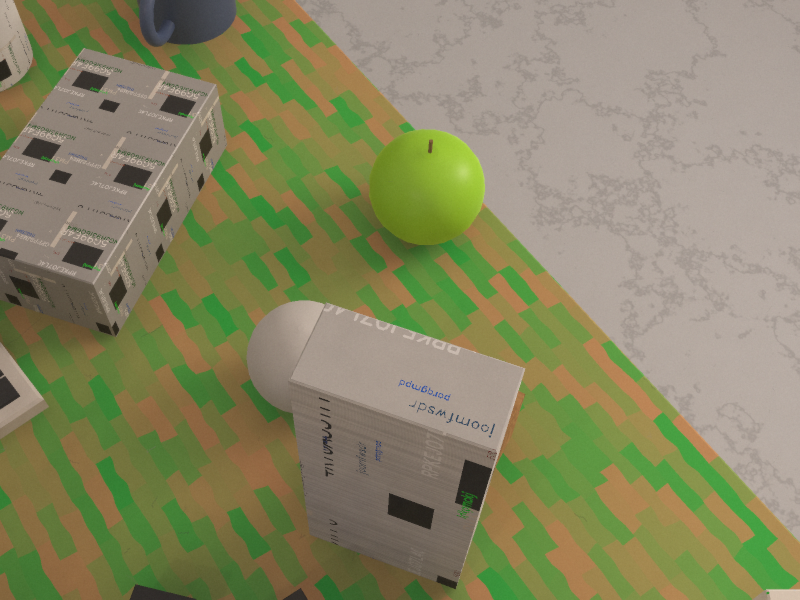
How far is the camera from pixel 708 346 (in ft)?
4.967

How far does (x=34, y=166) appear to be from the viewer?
0.592 m

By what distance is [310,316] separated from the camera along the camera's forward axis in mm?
536

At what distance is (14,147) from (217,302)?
0.160 m

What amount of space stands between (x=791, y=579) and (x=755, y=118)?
142.0 centimetres

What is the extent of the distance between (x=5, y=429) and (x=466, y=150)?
327mm

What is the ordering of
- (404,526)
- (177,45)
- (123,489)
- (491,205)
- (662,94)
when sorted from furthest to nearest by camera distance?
1. (662,94)
2. (491,205)
3. (177,45)
4. (123,489)
5. (404,526)

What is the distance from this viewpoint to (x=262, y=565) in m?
0.525

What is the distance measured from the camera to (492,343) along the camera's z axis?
60.6 centimetres

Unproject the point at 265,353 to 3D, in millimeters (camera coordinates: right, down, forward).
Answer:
(-75, 30, 531)

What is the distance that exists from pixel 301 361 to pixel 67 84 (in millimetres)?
351

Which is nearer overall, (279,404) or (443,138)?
(279,404)

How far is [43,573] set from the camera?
1.703 feet

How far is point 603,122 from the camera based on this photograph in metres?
1.765

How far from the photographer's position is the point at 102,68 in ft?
2.096

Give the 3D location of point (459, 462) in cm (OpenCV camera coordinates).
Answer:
(2.4, 6.5, 38.2)

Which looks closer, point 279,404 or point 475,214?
point 279,404
